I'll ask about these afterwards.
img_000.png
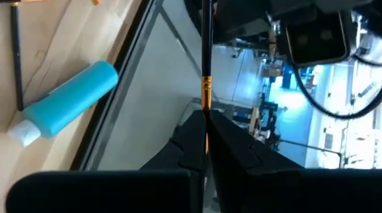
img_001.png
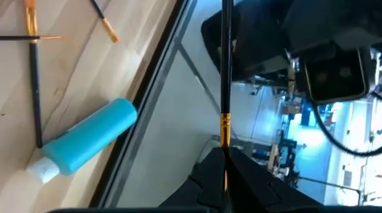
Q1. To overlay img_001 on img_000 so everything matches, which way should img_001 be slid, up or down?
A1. Up

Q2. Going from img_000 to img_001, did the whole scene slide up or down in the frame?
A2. Down

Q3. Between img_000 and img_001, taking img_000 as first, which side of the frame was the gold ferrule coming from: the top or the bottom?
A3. The top

